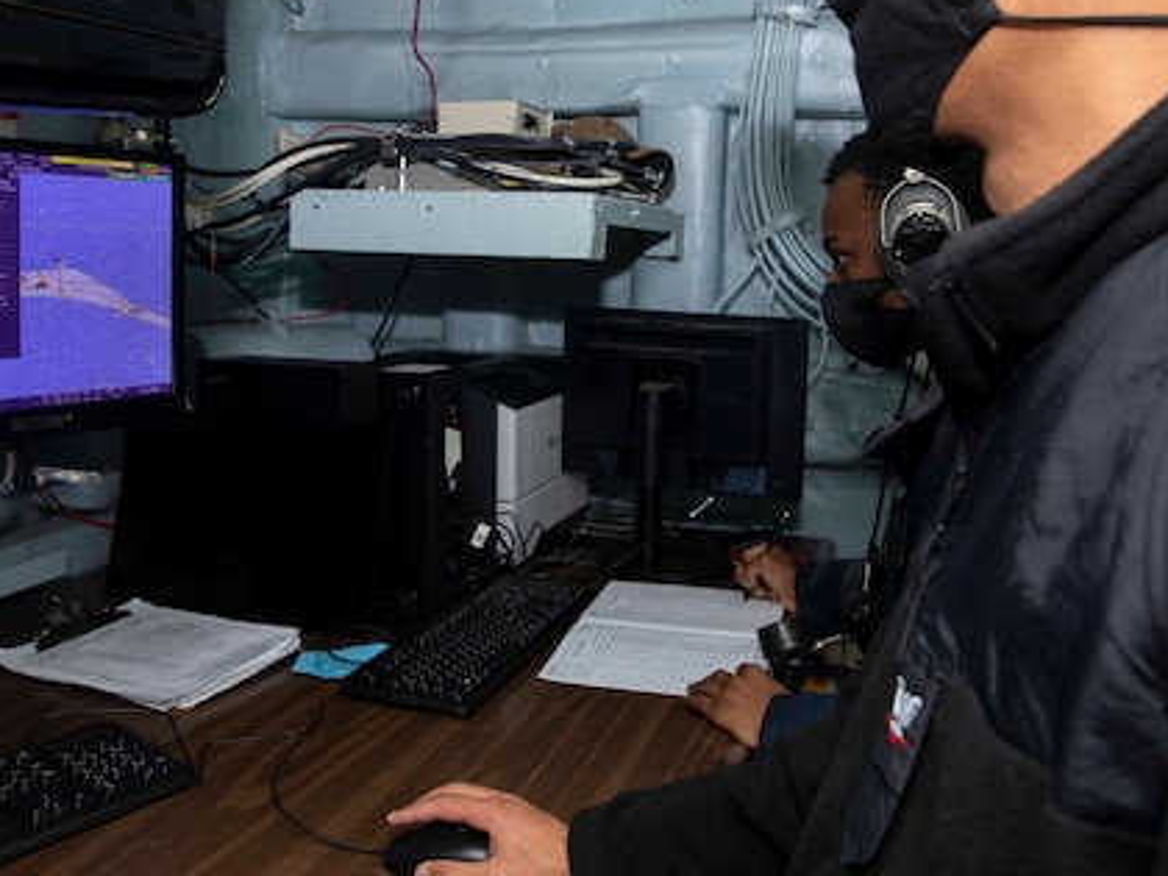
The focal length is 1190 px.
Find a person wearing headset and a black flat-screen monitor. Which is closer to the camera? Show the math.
Person wearing headset: at (871, 343), depth ≈ 159.2 cm
Black flat-screen monitor: at (6, 290), depth ≈ 128.5 cm
Depths: 128.5 < 159.2
Answer: black flat-screen monitor
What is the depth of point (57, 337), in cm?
133.6
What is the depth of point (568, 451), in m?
1.767
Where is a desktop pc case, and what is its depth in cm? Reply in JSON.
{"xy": [301, 496], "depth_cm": 142.8}
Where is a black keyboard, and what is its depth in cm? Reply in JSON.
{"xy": [474, 646], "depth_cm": 132.5}
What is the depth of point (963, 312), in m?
0.795
